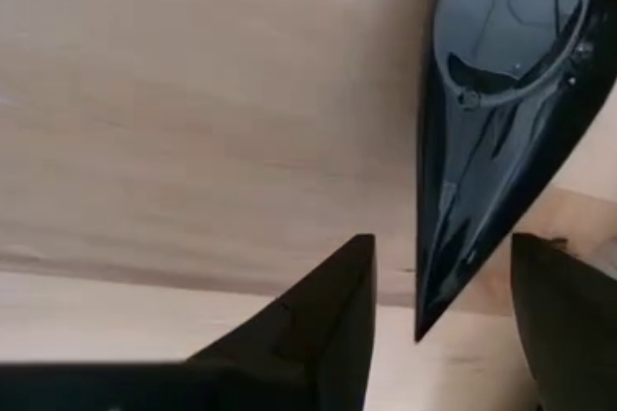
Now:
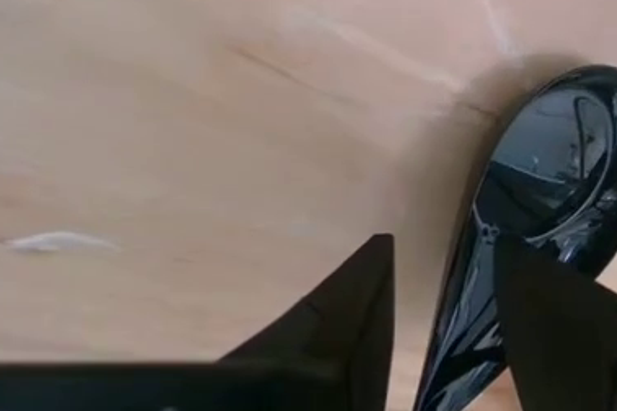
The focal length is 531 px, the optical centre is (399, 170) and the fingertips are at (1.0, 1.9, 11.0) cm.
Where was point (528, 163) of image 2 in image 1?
[489, 9]
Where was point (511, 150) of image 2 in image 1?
out of view
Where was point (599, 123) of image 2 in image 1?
out of view
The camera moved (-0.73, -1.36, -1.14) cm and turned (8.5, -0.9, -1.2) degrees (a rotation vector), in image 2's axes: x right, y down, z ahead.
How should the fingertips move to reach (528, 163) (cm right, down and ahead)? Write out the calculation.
Match in image 1: (489, 9)
Lens distortion: small
Corrected for the turn = (489, 9) rotated by (-8.5, 0.9, 1.2) degrees = (497, 93)
Shift in y = 93 - 163 = -70 px
Pixels from centre = 93 - 170 = -77 px
Depth = (focal length * move down - pixels from centre * move ahead) / shift = (531 * (-1.36) - (-77) * (-1.14)) / (-70) = (-722.16 - 87.78) / (-70) = -809.94 / (-70) = 11.6 cm
Right of the camera = (x - centre x) * depth / focal length = (528 - 399) * 11.6 / 531 = 2.8 cm
Down from the camera = (y - centre y) * depth / focal length = (163 - 170) * 11.6 / 531 = -0.2 cm
From the fingertips = (right, down, depth) - fingertips = (2.8, -0.2, 11.6) - (1.0, 1.9, 11.0) = (1.8, -2.1, 0.6) cm
Is that point where the fingertips would close? maybe
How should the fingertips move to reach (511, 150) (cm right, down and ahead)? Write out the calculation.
Match in image 1: out of view, so can't triangulate
Depth by eye ≈ 11.9 cm
Right of the camera = (x - centre x) * depth / focal length = (511 - 399) * 11.9 / 531 = 2.5 cm
Down from the camera = (y - centre y) * depth / focal length = (150 - 170) * 11.9 / 531 = -0.4 cm
From the fingertips = (right, down, depth) - fingertips = (2.5, -0.4, 11.9) - (1.0, 1.9, 11.0) = (1.5, -2.3, 0.9) cm
Is that point where the fingertips would close? no
